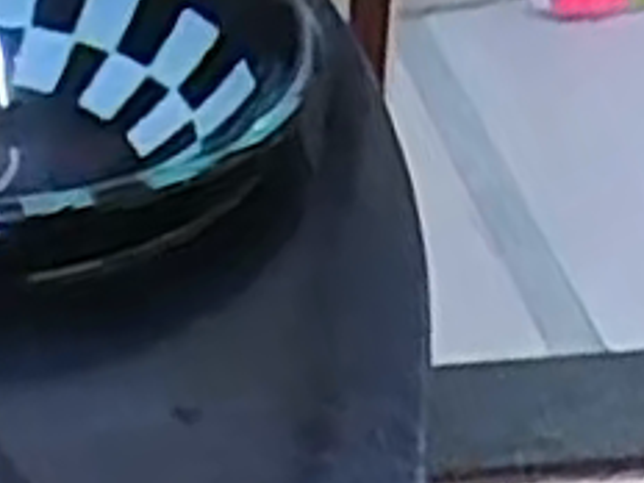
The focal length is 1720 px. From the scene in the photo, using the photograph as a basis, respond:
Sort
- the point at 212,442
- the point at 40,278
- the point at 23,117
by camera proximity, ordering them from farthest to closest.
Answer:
1. the point at 23,117
2. the point at 40,278
3. the point at 212,442

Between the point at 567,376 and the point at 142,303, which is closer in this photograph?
the point at 142,303

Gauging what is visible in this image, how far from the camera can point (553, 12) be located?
2.493 m

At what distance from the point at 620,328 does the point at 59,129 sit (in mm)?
1502

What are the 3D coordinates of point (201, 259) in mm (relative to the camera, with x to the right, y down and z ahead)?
(-59, 9, 849)

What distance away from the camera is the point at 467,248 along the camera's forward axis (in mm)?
2332

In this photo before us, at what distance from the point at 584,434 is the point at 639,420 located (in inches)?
2.62

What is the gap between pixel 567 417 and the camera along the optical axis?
1893mm

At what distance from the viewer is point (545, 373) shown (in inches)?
76.67

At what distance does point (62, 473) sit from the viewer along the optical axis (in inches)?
27.45

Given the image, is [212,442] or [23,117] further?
[23,117]

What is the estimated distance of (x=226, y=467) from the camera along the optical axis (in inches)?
27.55

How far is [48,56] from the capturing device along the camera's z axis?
3.439ft

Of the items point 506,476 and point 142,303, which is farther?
point 506,476

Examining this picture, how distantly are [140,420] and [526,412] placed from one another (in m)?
1.200

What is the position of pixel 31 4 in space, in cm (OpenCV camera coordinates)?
(-17.8, -14.6, 104.4)

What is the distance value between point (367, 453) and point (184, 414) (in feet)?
0.253

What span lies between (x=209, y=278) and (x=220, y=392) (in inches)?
4.20

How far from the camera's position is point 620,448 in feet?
6.150

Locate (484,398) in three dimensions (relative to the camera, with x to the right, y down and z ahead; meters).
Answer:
(0.173, 0.168, 1.895)

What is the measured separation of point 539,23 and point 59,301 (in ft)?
5.769

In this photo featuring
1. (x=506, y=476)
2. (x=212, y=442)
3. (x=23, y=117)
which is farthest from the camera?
(x=506, y=476)

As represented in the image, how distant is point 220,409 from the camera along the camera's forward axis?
735 millimetres
